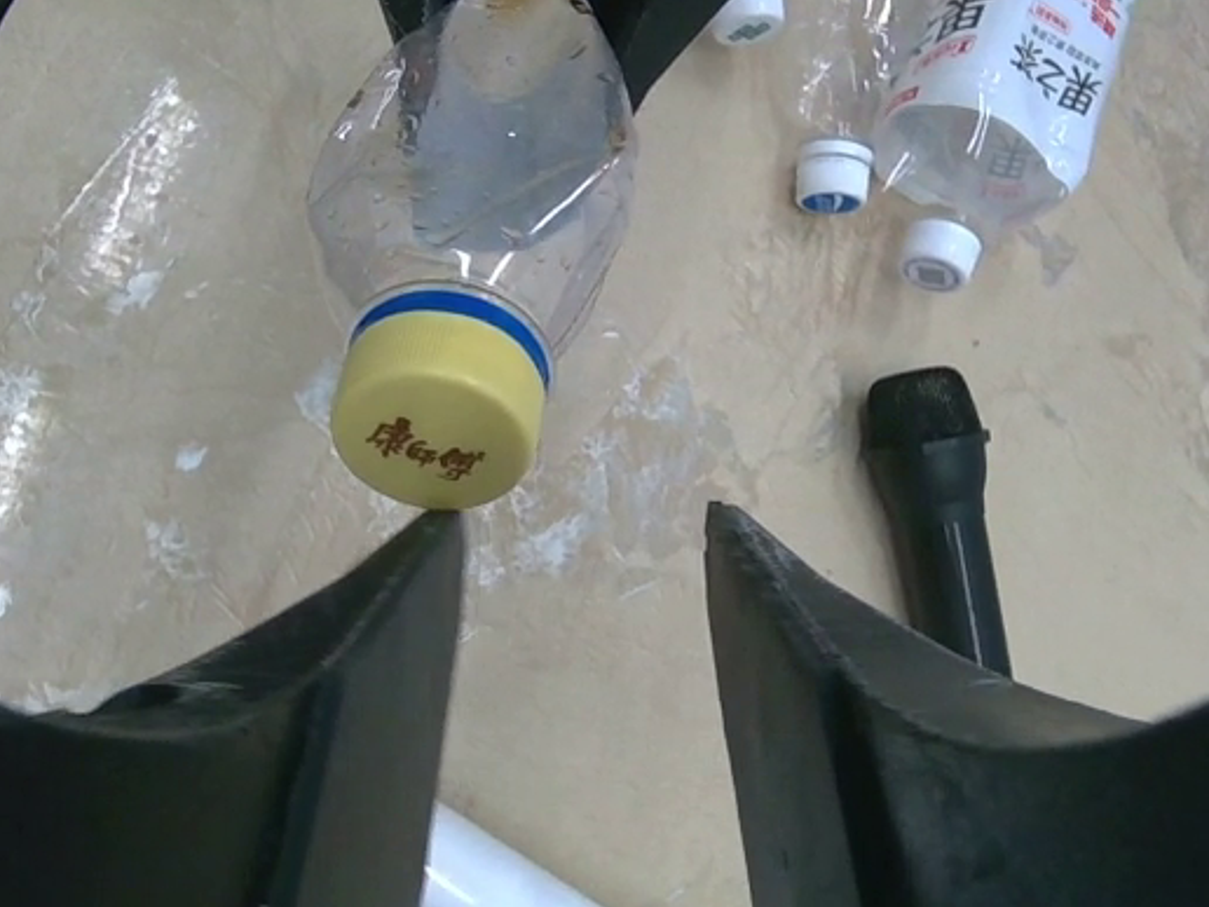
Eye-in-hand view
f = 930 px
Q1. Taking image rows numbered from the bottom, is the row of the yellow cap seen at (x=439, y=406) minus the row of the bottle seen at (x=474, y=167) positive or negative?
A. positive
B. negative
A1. B

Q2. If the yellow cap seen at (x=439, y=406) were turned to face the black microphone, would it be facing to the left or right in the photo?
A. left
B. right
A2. B

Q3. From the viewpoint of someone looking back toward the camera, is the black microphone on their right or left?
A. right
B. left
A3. B

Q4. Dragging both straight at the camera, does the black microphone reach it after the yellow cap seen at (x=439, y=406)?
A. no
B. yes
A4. B

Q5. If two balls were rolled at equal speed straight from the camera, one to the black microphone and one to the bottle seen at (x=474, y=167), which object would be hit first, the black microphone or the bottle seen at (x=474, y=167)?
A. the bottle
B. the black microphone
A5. A

